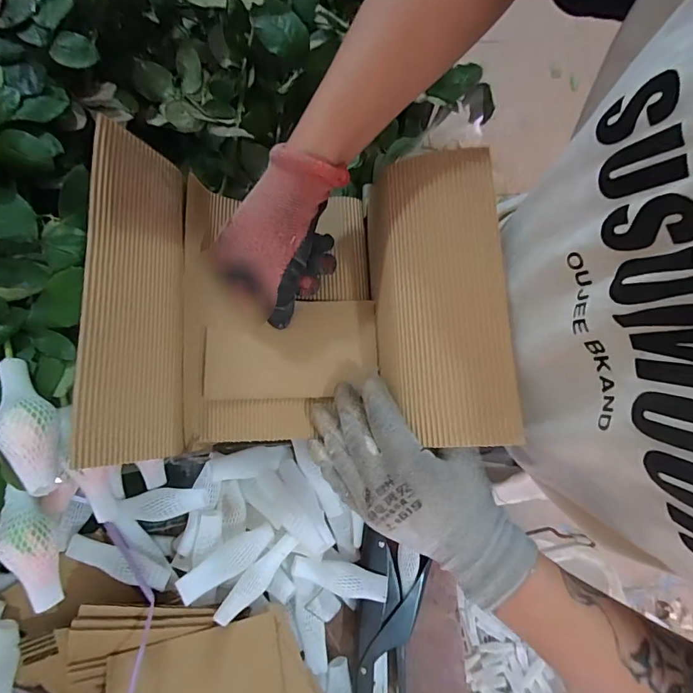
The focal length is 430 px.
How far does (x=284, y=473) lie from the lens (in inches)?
16.41

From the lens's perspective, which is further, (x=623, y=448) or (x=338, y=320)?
(x=338, y=320)

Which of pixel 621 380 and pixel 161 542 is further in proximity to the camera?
pixel 161 542

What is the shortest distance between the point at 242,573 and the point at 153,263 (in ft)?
0.909

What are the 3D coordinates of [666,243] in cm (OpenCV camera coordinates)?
(13.7, -4.4, 18.5)

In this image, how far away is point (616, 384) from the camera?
223 millimetres

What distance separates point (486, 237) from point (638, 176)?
0.115 m

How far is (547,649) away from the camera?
278 mm

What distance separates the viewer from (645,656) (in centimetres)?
26.1

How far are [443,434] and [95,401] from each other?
0.699 ft

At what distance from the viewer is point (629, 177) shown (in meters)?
0.195

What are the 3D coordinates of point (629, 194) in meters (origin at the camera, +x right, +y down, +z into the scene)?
(0.129, -0.069, 0.196)

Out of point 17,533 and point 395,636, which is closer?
point 17,533

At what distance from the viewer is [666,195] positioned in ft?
0.583

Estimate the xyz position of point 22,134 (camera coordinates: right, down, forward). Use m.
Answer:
(-0.254, -0.166, 0.320)

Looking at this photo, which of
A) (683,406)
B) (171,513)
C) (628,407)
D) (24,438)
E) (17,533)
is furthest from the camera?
(171,513)

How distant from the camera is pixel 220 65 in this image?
43.5cm

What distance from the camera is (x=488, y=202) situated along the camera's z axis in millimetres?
301

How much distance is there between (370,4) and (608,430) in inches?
11.10

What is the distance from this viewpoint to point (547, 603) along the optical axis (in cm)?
27.2

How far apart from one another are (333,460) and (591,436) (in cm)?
16.6

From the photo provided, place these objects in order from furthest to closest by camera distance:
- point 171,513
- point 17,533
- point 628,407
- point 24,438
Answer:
point 171,513, point 17,533, point 24,438, point 628,407

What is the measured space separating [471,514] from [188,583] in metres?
0.254
